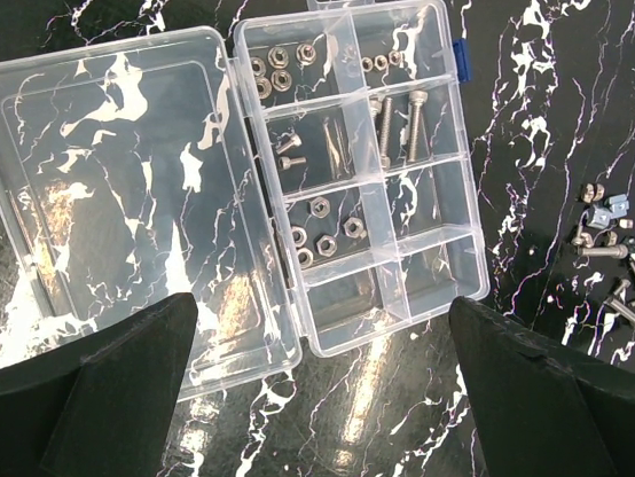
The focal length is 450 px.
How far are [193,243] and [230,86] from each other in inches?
3.83

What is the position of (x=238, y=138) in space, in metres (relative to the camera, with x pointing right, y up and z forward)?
(-0.049, 0.062, 0.281)

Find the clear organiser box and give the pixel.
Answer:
(464, 217)

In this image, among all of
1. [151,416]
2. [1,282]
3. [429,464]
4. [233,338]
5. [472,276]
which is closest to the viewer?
[151,416]

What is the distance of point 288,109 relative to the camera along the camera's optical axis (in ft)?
0.868

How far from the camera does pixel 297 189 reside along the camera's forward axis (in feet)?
0.973

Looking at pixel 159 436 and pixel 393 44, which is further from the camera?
pixel 393 44

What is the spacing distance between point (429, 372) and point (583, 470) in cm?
28.6

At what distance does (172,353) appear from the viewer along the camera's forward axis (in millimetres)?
127

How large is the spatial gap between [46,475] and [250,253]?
8.73 inches

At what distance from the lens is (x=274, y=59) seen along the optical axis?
11.00 inches

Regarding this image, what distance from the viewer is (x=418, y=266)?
1.094ft

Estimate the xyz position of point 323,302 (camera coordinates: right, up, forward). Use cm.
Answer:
(0.4, -4.4, 31.1)

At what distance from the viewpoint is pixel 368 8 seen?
260 mm

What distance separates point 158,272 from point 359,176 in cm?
14.1

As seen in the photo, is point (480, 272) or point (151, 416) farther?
point (480, 272)

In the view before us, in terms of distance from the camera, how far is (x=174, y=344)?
0.424 ft

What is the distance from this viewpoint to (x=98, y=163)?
25.7 cm
